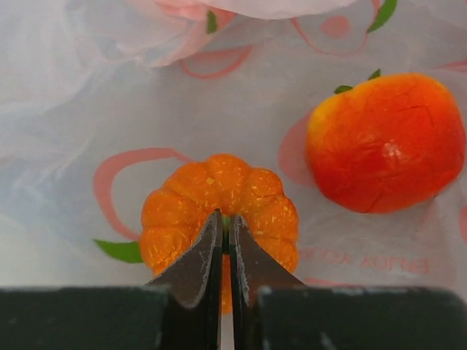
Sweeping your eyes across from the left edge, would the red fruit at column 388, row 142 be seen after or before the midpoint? After.
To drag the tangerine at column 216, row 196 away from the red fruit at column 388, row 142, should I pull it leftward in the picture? Yes.
